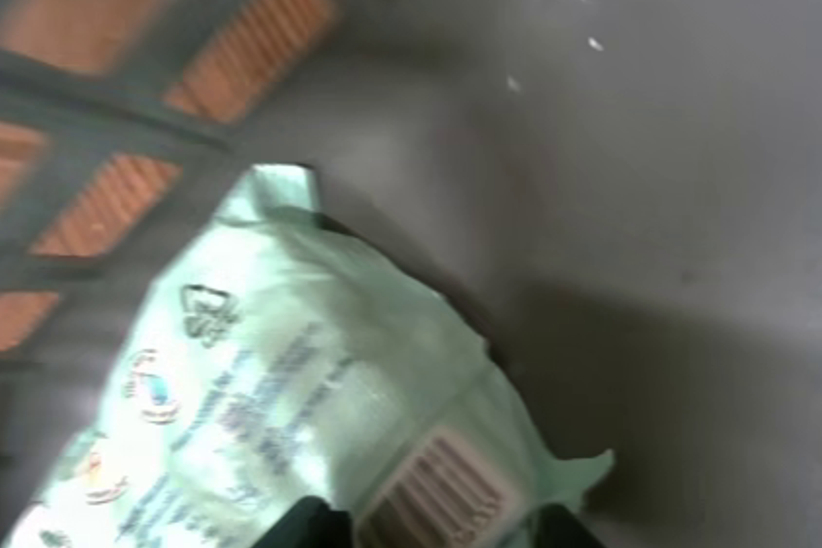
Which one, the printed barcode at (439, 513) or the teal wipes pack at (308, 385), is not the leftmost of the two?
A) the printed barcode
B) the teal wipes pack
A
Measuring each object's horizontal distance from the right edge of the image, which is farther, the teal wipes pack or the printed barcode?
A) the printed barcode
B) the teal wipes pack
B
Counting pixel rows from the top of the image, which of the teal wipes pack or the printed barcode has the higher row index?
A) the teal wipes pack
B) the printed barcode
B
